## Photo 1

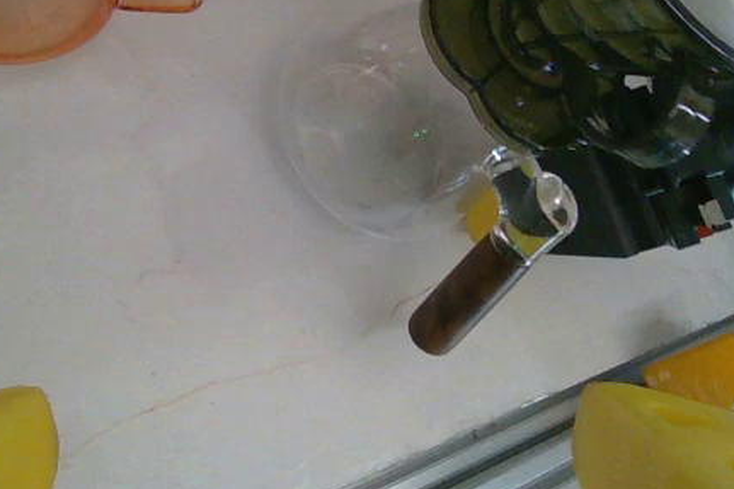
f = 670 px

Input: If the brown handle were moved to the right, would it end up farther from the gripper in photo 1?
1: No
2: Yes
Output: 2
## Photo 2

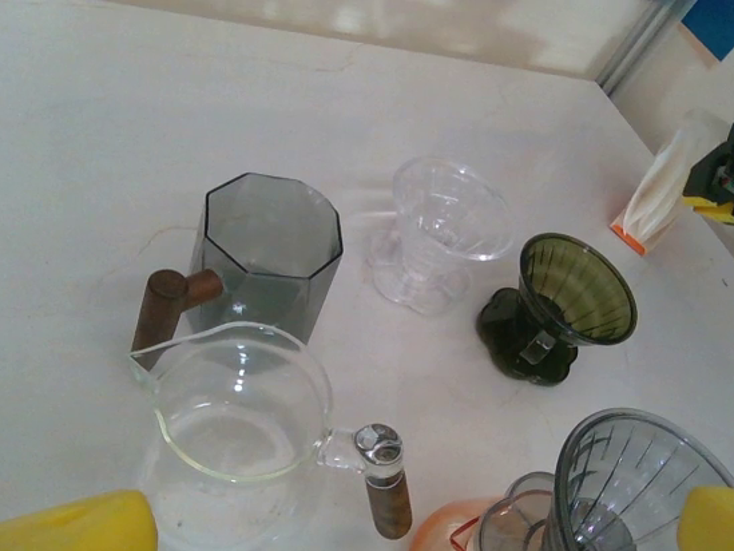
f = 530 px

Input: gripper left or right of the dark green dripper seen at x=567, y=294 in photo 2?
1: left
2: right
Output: 1
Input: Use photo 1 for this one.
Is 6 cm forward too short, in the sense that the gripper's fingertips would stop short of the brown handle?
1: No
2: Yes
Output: 2
